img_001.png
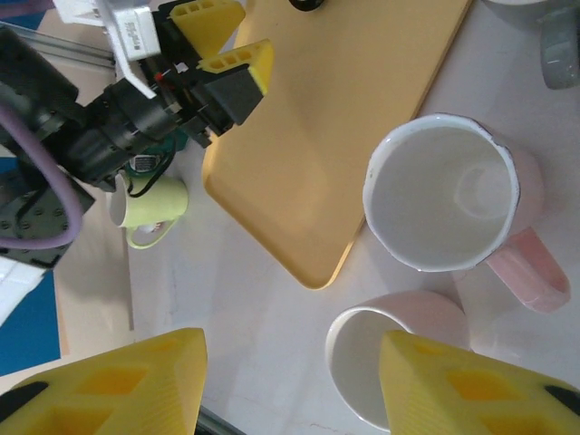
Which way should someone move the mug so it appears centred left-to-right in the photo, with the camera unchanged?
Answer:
Left.
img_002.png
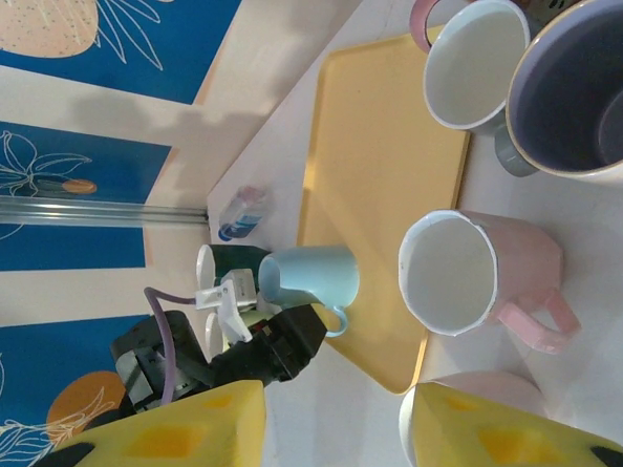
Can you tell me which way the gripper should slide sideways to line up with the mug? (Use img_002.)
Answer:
Right.
